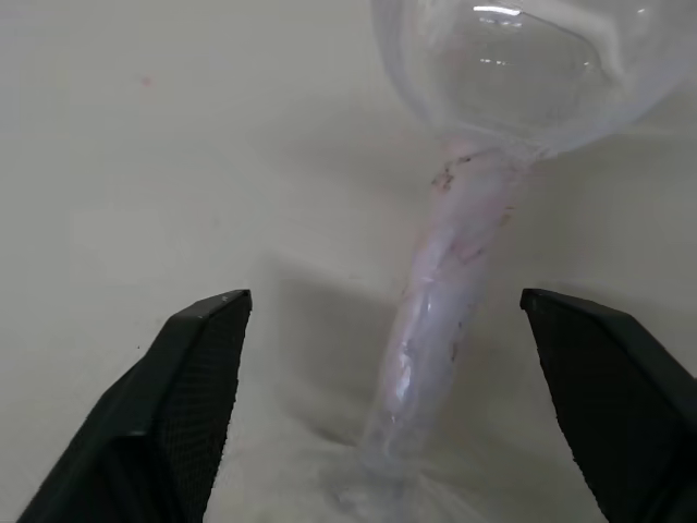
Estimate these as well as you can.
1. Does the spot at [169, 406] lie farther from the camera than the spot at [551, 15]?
no
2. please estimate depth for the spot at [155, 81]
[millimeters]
about 145 mm
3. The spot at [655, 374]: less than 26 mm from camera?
no
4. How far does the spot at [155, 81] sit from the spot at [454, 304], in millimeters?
about 123 mm
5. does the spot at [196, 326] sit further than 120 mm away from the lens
no
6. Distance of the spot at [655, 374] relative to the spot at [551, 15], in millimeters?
about 97 mm
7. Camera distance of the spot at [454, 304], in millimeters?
about 97 mm
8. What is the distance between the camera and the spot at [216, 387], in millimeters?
about 80 mm
